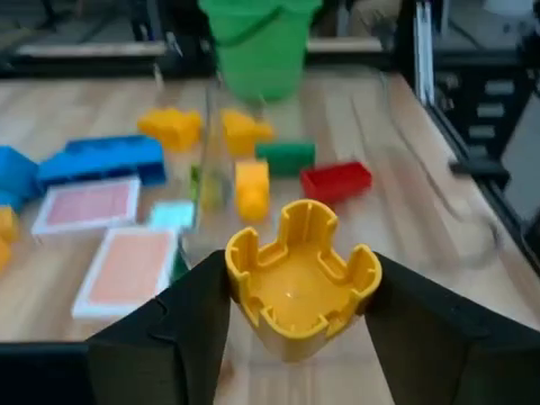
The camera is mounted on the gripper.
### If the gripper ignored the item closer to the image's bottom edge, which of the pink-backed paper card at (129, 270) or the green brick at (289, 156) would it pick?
the green brick

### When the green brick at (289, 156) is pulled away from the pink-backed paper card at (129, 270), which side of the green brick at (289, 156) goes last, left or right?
left

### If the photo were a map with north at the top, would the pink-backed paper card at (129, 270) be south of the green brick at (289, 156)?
yes

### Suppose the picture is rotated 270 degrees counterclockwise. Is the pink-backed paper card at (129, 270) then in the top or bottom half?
top

